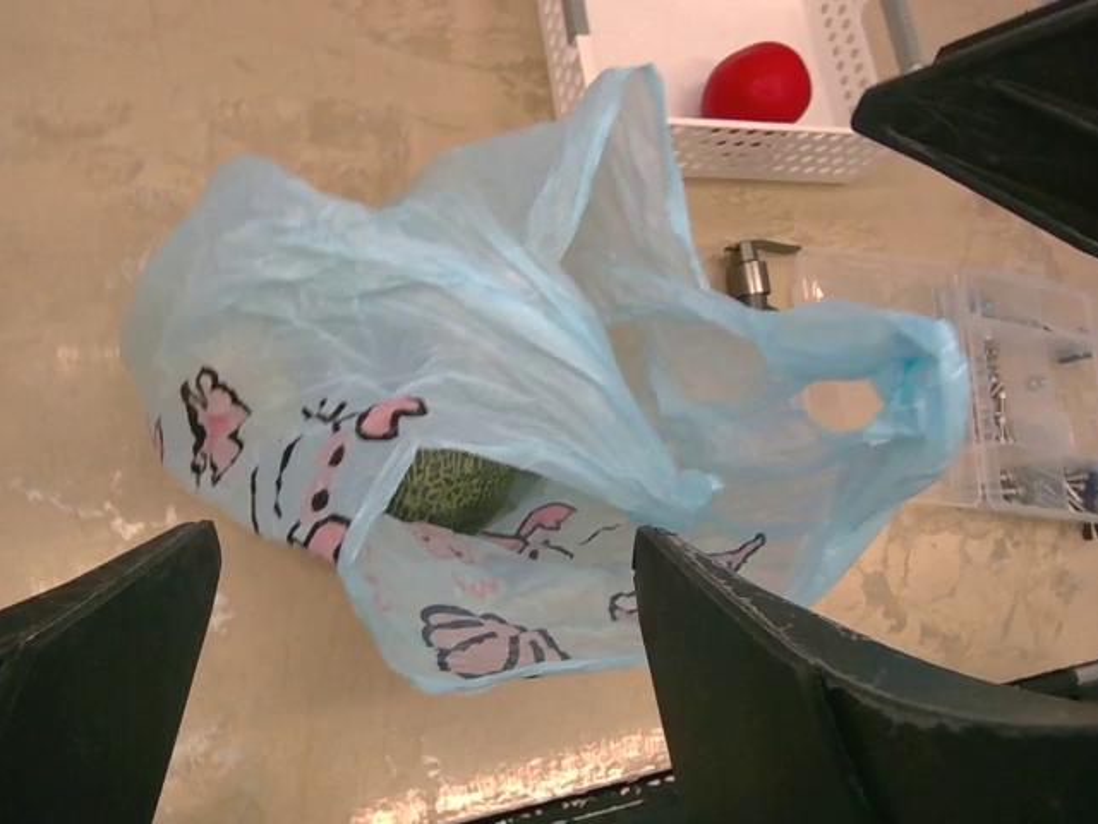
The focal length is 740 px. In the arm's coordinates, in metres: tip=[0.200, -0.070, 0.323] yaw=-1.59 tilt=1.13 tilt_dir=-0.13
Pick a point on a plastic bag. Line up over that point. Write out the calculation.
Plastic bag: pixel (352, 335)
Spot straight below the gripper: (367, 570)
Error right in the picture: about -0.008 m
Error up in the picture: about 0.074 m
Picture right, in the arm's axes = (cos(yaw), sin(yaw)) = (cos(-1.59), sin(-1.59)) = (-0.019, -1.000)
Picture up, in the arm's axes = (-sin(yaw), cos(yaw)) = (1.000, -0.019)
Move = error right * picture right + error up * picture up = -0.008 * (-0.019, -1.000) + 0.074 * (1.000, -0.019) = (0.074, 0.007) m
Target = tip + move = (0.200, -0.070) + (0.074, 0.007) = (0.274, -0.063) m
Distance to move = sqrt(0.074^2 + 0.007^2) = 0.074 m
Lined up before the move (within 0.02 m)? 0.074 >= 0.02, so no
